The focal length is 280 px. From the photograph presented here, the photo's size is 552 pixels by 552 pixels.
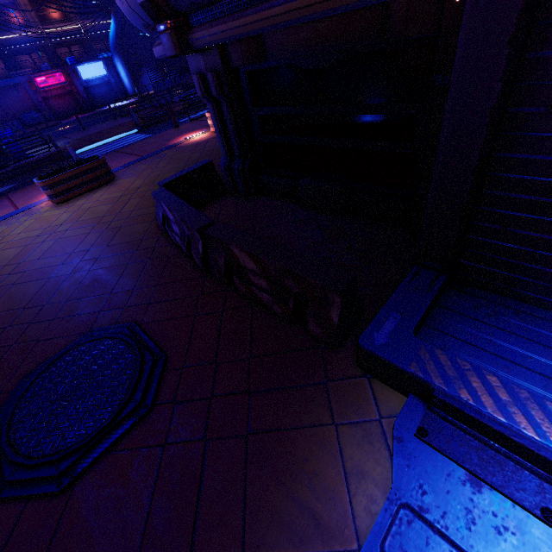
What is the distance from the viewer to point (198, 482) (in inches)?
101

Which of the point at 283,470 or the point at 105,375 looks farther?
the point at 105,375

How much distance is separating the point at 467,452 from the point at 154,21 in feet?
23.9

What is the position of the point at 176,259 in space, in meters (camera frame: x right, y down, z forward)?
(-1.98, -0.33, 5.49)

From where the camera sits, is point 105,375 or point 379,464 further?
point 105,375

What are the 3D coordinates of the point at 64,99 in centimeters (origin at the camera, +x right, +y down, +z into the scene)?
(-2733, -2277, 3562)

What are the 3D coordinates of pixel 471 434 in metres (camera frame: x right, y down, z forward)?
(1.64, 1.33, 2.31)

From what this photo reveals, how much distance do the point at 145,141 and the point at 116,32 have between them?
34.1 m

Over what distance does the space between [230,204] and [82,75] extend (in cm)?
4402

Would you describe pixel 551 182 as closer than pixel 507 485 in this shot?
No

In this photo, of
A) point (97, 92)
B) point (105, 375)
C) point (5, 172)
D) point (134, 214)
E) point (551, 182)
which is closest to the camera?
point (551, 182)

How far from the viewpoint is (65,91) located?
3538 centimetres

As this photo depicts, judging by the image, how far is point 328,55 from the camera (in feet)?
13.9

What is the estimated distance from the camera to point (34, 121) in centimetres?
3272

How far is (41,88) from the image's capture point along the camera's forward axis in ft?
109

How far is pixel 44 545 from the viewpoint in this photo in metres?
2.43

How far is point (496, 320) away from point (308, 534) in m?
2.78

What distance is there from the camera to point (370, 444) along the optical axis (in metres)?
2.54

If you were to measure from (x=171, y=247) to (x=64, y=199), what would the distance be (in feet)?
20.7

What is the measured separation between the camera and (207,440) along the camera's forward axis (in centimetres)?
284

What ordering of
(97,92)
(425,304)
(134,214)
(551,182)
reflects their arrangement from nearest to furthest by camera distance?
(551,182)
(425,304)
(134,214)
(97,92)

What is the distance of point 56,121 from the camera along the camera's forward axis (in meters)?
32.2

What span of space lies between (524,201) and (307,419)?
9.67 ft
